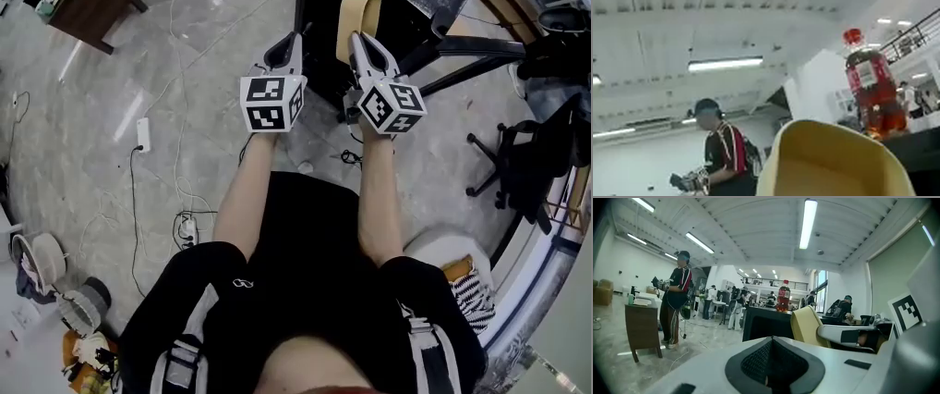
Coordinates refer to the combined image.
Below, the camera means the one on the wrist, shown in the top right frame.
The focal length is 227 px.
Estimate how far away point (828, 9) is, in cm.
322.1
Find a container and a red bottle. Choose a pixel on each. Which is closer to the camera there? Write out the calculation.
Container: at (846, 172), depth ≈ 17.5 cm
Red bottle: at (872, 90), depth ≈ 29.4 cm
Depths: 17.5 < 29.4
Closer: container
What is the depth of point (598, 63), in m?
2.71
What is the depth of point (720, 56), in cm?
369.2
